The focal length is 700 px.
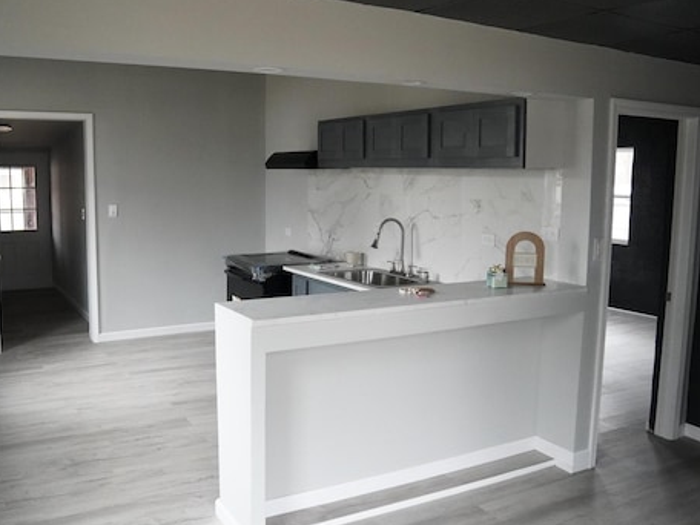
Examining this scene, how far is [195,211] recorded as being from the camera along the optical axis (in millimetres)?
6761

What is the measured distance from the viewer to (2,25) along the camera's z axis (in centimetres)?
215

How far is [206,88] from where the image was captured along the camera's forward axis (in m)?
6.64

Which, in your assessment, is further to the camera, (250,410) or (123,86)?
(123,86)

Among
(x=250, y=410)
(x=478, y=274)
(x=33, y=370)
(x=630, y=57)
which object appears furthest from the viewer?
(x=33, y=370)

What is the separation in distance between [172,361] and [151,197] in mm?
1652

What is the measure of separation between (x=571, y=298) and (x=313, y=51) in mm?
2016

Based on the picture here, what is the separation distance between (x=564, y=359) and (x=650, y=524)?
950 millimetres

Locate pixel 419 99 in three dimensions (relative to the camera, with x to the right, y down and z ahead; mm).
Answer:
(483, -1138, 4899)

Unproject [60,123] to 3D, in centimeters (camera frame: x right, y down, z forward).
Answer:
(-321, -154, 757)

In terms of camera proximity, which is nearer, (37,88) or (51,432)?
(51,432)

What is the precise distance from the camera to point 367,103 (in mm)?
5494

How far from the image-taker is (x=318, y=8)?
2.73m

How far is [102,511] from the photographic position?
10.9 feet

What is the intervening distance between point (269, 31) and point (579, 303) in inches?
89.7

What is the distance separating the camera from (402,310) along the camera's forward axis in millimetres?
3307

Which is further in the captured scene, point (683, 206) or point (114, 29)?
point (683, 206)

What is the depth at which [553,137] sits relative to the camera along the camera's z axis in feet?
12.7

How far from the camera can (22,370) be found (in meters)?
5.50

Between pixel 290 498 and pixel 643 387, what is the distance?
340 centimetres

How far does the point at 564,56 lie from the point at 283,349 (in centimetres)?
204

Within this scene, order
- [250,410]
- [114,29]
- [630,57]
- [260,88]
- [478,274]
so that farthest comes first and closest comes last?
[260,88]
[478,274]
[630,57]
[250,410]
[114,29]

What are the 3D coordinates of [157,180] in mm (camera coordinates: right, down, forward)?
(-1828, -779, 6523)
